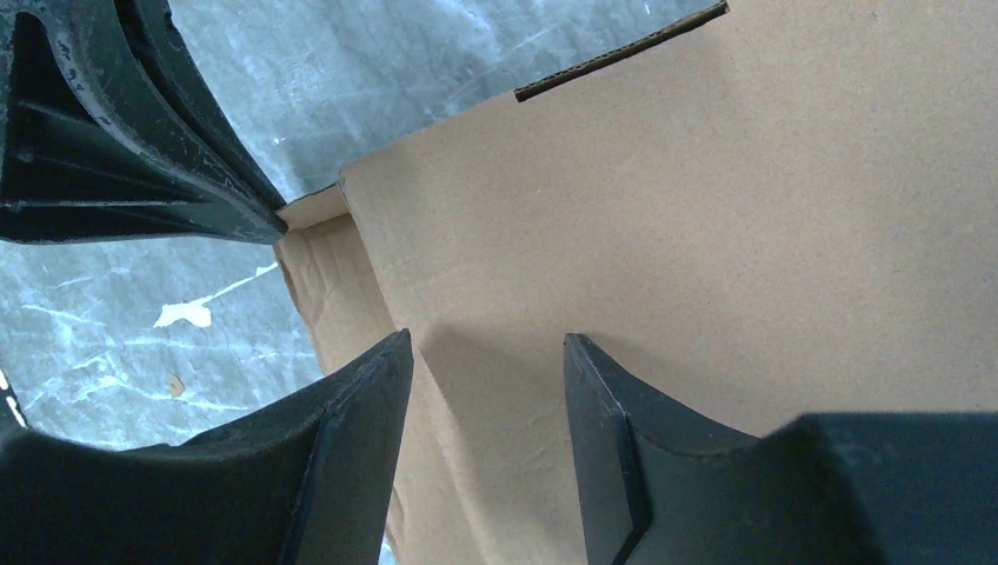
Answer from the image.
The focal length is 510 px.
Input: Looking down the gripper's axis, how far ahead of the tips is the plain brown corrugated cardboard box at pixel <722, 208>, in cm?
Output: 2.0 cm.
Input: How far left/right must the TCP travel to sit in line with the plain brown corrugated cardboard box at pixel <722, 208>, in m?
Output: Right 0.062 m.
